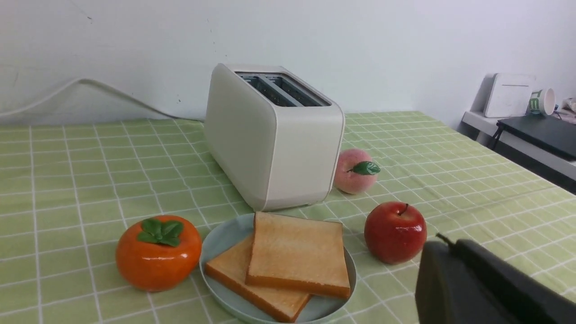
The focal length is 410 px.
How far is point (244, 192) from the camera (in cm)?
57.5
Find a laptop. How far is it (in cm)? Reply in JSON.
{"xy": [549, 133], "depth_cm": 123.7}
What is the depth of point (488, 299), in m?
0.09
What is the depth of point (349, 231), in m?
0.59
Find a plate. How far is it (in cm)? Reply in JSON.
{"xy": [232, 231], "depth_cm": 51.8}
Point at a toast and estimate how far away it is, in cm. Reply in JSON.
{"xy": [297, 260], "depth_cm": 46.1}
